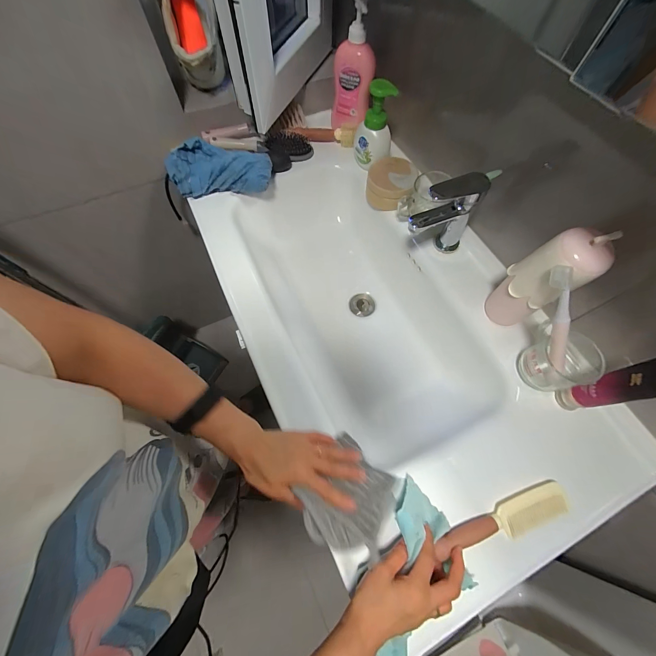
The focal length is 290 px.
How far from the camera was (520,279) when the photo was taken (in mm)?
434

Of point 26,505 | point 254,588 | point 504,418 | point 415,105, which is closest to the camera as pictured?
point 26,505

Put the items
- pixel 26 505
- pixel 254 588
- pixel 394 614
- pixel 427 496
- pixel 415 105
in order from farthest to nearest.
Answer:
1. pixel 254 588
2. pixel 415 105
3. pixel 427 496
4. pixel 394 614
5. pixel 26 505

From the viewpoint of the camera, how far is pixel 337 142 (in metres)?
0.70

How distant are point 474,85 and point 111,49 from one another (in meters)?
0.82

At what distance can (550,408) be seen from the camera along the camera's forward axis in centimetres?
46.6

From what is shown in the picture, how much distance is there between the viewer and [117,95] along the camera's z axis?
0.56 metres

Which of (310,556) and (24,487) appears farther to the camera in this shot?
(310,556)

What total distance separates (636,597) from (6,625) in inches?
35.52

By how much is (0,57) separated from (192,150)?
30.0 centimetres

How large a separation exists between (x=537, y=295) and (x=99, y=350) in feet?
1.78

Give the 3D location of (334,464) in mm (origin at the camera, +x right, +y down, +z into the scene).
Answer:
(9, 184, 391)

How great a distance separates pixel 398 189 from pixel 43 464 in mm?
658

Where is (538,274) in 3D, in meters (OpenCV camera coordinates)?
(0.292, -0.075, 0.404)

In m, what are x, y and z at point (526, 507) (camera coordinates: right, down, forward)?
(0.274, 0.248, 0.401)

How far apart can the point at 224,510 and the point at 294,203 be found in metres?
0.66

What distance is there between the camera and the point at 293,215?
0.69 m

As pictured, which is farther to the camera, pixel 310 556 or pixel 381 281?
pixel 310 556

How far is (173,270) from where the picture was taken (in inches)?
39.78

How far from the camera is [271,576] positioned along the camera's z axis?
3.320 ft

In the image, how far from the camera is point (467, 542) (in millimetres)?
377

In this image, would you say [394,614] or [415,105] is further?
[415,105]

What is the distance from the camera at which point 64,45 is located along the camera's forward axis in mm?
484
